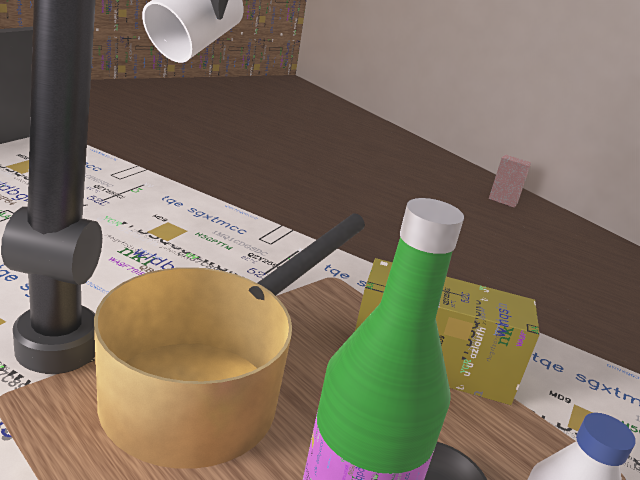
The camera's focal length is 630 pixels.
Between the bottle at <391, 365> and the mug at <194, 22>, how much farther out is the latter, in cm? 41.2 cm
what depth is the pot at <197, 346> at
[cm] 66.3 cm
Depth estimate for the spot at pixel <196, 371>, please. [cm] 62.9 cm
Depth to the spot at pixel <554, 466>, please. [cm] 39.4 cm
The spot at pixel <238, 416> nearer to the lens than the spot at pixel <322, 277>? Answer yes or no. Yes
